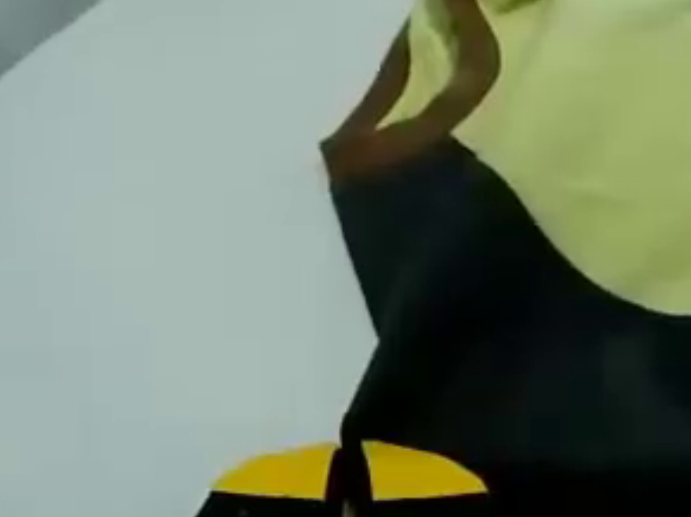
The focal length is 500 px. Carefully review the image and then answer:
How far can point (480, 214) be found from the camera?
0.439ft

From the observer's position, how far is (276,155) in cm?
22.3

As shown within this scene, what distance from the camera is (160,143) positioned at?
27.3cm

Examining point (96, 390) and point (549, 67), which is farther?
point (96, 390)

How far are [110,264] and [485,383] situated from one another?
18.0 cm

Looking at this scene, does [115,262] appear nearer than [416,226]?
No

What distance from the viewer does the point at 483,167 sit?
0.145 m

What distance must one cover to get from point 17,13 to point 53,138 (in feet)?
6.882

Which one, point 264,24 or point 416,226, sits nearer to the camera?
point 416,226

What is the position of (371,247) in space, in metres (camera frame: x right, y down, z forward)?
(0.009, -0.003, 0.166)

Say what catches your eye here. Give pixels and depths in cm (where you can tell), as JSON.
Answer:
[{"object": "white table", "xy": [117, 271], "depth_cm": 21.6}, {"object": "brown collar band", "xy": [478, 62]}]

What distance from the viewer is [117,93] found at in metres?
0.352

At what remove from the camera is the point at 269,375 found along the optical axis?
15.6cm

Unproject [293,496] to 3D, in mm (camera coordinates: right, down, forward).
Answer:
(-10, 44, 86)

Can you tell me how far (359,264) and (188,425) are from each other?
0.078 m

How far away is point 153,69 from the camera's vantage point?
35.2cm

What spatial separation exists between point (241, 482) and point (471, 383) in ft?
0.198

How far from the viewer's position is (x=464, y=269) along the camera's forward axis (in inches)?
5.04
